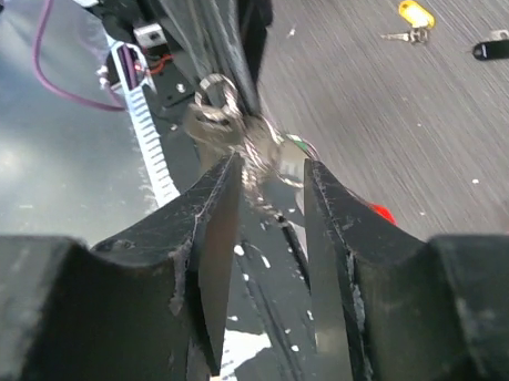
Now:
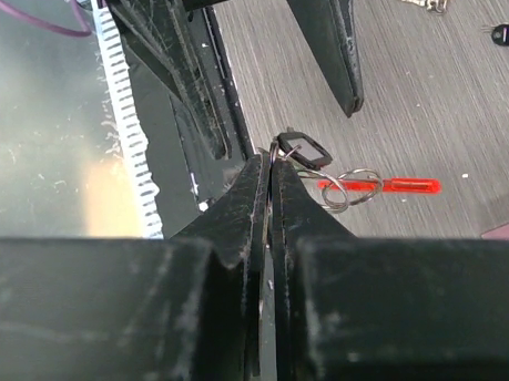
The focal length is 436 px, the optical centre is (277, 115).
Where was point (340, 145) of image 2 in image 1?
[355, 172]
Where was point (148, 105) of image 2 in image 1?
[178, 166]
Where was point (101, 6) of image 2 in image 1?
[131, 87]
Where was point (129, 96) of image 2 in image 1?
[161, 161]
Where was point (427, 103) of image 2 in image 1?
[427, 122]
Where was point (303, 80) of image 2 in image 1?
[312, 121]
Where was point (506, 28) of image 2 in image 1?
[484, 45]
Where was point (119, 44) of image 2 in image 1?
[149, 117]
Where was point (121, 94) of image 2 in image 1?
[154, 160]
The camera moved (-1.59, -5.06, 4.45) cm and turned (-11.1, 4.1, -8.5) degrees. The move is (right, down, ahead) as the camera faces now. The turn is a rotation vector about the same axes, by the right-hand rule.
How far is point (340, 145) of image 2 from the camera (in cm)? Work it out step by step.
Match in image 1: (355, 172)
Lens distortion: small
Corrected for the turn = (355, 172) rotated by (11.1, -4.1, 8.5) degrees = (320, 96)
Shift in y = 96 - 145 = -49 px
Pixels from centre = 96 - 115 = -19 px
Depth = (focal length × move down - pixels from centre × move ahead) / shift = (436 × (-5.06) - (-19) × 4.45) / (-49) = (-2206.16 - (-84.55)) / (-49) = -2121.61 / (-49) = 43.3 cm
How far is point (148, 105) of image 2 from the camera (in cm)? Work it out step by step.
Match in image 1: (178, 166)
Lens distortion: small
Corrected for the turn = (178, 166) rotated by (11.1, -4.1, 8.5) degrees = (144, 64)
Shift in y = 64 - 105 = -41 px
Pixels from centre = 64 - 115 = -51 px
Depth = (focal length × move down - pixels from centre × move ahead) / shift = (436 × (-5.06) - (-51) × 4.45) / (-41) = (-2206.16 - (-226.95)) / (-41) = -1979.21 / (-41) = 48.3 cm
